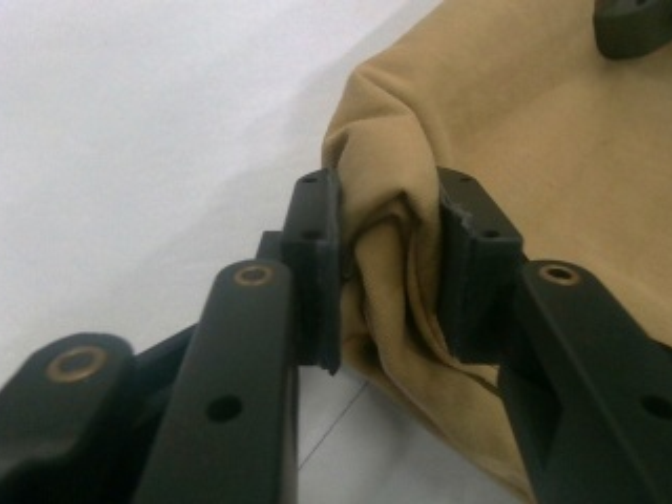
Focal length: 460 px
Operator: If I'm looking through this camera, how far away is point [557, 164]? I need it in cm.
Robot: ~12.6 centimeters
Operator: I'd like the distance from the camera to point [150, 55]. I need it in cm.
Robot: ~12.3 centimeters
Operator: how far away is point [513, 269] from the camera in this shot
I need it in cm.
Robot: ~7.5 centimeters
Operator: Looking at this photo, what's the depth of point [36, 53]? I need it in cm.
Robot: ~11.7 centimeters
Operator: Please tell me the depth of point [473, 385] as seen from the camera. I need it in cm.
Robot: ~9.4 centimeters
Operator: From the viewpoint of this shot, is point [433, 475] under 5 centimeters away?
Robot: no
